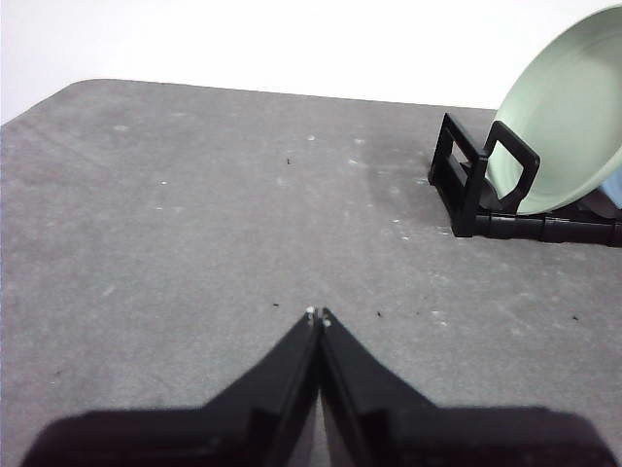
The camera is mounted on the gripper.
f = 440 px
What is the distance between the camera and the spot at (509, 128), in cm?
43.7
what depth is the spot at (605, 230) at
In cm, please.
41.1
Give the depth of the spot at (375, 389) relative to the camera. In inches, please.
3.3
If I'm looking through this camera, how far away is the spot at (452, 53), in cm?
72.1
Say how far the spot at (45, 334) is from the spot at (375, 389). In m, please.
0.260
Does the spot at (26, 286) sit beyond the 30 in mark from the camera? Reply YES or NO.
NO
